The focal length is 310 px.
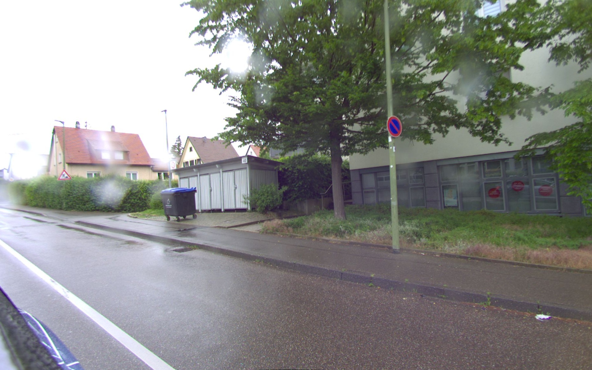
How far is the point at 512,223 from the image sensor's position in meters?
8.20

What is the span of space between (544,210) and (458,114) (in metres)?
4.18

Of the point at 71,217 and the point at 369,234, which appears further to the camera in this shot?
the point at 71,217

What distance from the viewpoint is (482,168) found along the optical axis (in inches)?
415

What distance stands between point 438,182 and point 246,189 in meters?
7.42

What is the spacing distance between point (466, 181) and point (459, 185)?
248mm

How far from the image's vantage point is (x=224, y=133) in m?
10.7

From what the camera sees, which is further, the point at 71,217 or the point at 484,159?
the point at 71,217

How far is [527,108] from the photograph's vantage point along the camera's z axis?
22.6 ft

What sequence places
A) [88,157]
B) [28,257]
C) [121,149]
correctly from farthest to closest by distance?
[121,149] → [88,157] → [28,257]

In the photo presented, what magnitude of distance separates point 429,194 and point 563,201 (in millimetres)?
3783

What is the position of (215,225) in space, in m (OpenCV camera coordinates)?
(-2.72, 1.45, 11.05)

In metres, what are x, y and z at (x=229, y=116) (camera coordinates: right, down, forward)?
(-1.94, -2.04, 9.60)

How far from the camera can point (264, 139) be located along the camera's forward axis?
9.79m

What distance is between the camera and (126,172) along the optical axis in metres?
42.2

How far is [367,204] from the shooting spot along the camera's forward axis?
1355 cm

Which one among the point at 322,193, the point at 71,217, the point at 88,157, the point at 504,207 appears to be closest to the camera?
the point at 504,207

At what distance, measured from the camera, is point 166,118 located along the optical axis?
19.5 metres

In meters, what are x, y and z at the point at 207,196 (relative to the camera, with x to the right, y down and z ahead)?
(-3.90, 0.55, 14.39)

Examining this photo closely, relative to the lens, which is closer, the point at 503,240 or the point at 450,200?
the point at 503,240

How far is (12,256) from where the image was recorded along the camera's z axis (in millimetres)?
7227

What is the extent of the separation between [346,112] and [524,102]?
3.87m

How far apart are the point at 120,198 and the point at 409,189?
1905 cm
